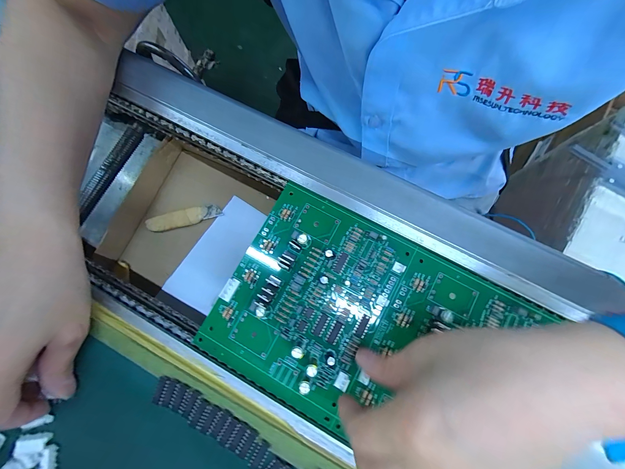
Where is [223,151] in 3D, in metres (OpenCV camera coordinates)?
(-0.088, -0.082, 0.263)

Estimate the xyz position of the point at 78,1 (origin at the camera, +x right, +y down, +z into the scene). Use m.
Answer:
(-0.195, -0.194, 0.222)

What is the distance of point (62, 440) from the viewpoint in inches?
8.15

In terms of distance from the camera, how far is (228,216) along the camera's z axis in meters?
0.352

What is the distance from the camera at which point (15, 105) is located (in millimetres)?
195

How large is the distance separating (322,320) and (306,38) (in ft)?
0.791

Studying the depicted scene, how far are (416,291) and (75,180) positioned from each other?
0.291 metres

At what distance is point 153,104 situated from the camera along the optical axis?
269 millimetres

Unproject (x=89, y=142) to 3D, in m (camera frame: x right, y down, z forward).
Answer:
(-0.199, -0.082, 0.238)

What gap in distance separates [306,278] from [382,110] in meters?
0.159

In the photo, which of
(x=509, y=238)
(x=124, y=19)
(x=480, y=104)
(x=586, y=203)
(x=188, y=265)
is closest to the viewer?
(x=480, y=104)

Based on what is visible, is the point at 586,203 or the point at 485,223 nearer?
the point at 485,223

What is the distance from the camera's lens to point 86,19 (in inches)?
8.95

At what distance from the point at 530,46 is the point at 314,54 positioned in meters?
0.158

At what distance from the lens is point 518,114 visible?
0.594 feet

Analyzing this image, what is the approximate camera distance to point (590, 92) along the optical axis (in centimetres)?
14.3

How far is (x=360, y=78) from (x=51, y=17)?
0.248 meters

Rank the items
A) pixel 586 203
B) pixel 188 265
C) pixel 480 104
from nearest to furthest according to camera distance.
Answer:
pixel 480 104 → pixel 188 265 → pixel 586 203

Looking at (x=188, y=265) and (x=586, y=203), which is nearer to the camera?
(x=188, y=265)

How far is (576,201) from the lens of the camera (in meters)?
0.509

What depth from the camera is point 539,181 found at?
64.9 cm

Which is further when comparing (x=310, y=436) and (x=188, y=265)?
(x=188, y=265)

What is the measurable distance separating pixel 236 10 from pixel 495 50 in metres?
1.353
